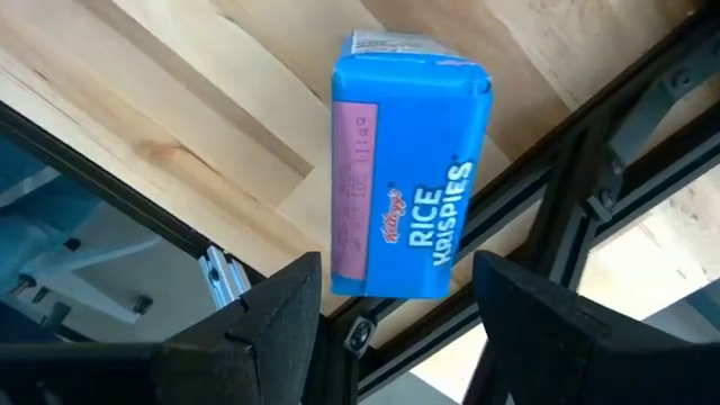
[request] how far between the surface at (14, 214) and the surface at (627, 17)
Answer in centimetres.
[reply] 120.4cm
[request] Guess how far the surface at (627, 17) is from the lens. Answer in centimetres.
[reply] 19.1cm
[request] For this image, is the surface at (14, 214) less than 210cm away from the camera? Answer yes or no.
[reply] yes
